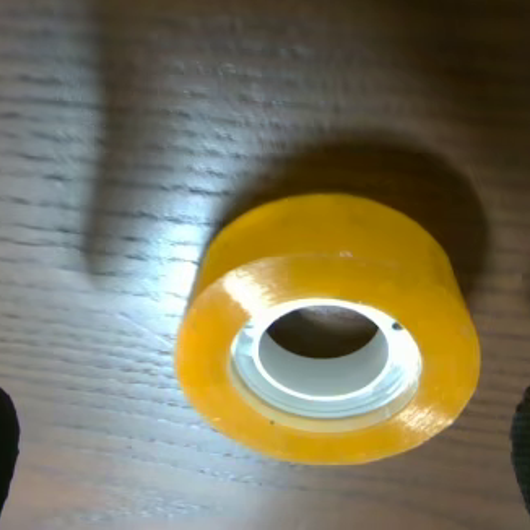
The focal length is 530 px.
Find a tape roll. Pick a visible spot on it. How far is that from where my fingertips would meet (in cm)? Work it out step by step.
Where the fingertips would meet: pixel (255, 428), depth: about 9.5 cm
Tape roll: pixel (317, 251), depth: about 8.5 cm
Forward = object depth - fingertip depth = 8.5 - 9.5 = -1.0 cm
Right of the fingertips: about 1.0 cm
Down from the fingertips: about -3.2 cm
Total distance = sqrt(forward^2 + right^2 + down^2) = sqrt((-1.0)^2 + 1.0^2 + (-3.2)^2) = 3.5 cm
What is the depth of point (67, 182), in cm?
10.1
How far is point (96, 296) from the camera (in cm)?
11.5
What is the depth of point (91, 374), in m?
0.128
